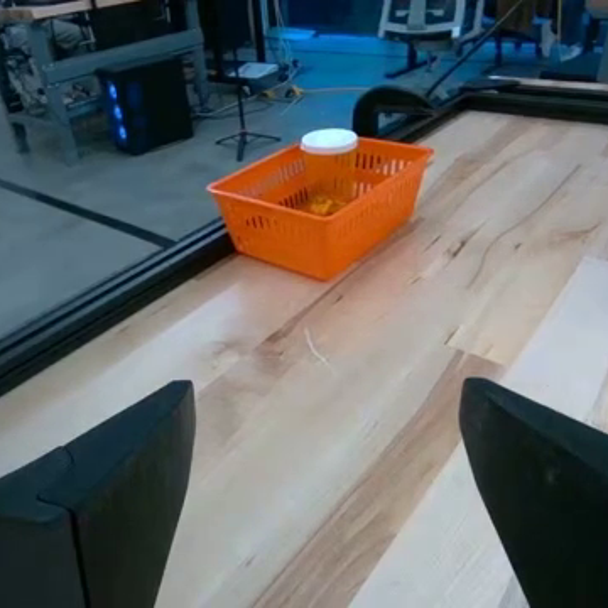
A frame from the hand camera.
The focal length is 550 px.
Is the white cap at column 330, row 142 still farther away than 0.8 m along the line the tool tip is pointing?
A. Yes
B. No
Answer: B. No
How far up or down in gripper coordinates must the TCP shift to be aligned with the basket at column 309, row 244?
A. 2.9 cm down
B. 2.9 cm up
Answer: A. 2.9 cm down
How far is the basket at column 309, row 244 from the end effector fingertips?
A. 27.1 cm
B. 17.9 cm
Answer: A. 27.1 cm
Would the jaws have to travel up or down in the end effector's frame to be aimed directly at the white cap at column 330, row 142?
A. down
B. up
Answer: B. up
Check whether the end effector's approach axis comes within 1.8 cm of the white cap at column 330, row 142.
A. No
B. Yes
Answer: A. No
